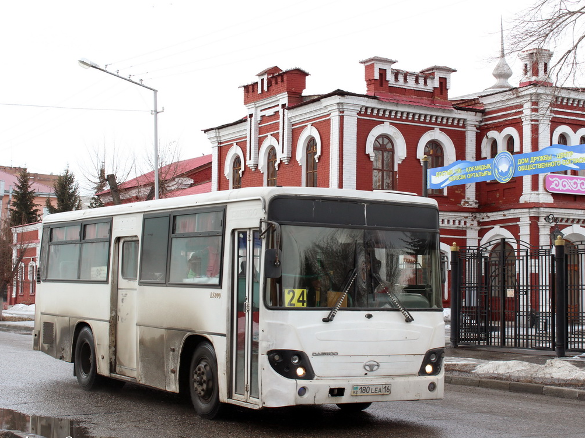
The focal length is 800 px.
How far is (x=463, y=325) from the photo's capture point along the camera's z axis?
19.9 meters

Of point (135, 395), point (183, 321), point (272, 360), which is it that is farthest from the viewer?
point (135, 395)

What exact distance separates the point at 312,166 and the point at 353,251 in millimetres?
22619

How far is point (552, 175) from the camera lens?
29.8m

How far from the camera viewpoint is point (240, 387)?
28.7 ft

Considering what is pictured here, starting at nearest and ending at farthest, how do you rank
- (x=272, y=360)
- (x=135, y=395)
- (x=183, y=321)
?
(x=272, y=360)
(x=183, y=321)
(x=135, y=395)

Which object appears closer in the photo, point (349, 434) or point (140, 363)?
point (349, 434)

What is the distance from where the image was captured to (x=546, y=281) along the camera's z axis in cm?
1805

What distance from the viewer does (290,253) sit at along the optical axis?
8.56 m

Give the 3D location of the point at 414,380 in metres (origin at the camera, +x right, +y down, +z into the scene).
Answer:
(1.36, 1.79, 8.82)

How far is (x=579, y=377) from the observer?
43.2ft

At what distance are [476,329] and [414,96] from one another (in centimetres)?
1419

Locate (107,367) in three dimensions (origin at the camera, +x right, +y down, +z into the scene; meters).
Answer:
(-2.70, 2.18, 11.71)

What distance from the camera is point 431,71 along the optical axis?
3218 cm

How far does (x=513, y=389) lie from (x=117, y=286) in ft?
22.1

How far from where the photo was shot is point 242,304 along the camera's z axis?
351 inches

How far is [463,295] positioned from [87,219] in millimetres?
10365

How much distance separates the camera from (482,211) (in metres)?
32.2

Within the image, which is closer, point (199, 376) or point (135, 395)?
point (199, 376)

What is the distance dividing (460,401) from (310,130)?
2062 centimetres

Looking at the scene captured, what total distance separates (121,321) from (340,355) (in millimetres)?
4292

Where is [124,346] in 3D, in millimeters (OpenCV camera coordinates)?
(-2400, 1830, 11429)

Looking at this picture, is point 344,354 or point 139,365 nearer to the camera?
point 344,354
